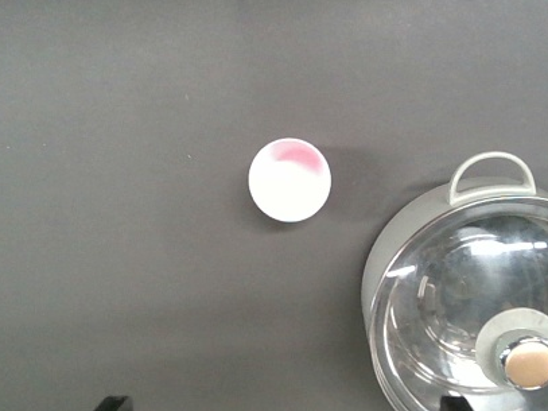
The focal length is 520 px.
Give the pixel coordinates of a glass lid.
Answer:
[508,325]

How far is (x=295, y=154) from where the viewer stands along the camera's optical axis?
1.642ft

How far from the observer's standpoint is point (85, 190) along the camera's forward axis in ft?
1.943

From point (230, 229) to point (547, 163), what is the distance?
0.341 metres

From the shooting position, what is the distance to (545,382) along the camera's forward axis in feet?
1.223

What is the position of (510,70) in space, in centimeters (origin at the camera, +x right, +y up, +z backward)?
(23.8, 13.5, -51.3)

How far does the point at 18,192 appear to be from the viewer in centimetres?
60.3

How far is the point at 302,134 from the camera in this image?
0.552 meters

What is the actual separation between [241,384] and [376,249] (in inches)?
9.14

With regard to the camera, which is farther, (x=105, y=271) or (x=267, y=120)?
(x=105, y=271)

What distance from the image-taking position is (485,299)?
497 millimetres

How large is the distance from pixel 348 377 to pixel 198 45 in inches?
15.67

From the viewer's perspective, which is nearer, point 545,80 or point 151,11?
point 545,80

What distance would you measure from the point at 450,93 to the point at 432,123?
3.4cm

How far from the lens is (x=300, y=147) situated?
0.496m

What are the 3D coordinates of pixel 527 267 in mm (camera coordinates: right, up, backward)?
(246, -60, -487)

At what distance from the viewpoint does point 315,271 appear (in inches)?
22.45

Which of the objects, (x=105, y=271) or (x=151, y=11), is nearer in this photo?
(x=151, y=11)
